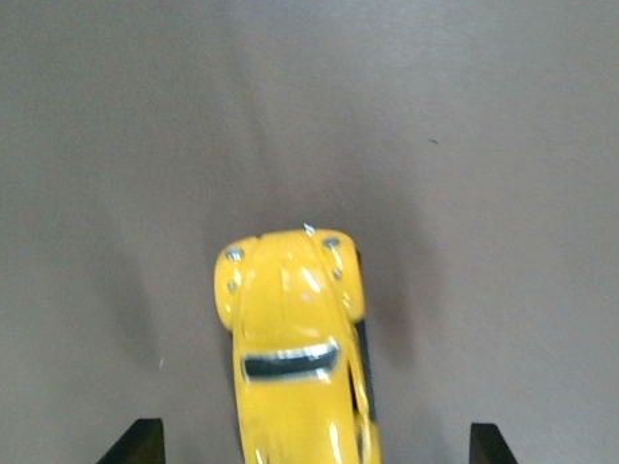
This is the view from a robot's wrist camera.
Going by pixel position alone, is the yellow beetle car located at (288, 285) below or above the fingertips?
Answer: Above
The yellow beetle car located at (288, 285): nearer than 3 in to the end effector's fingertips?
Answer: Yes
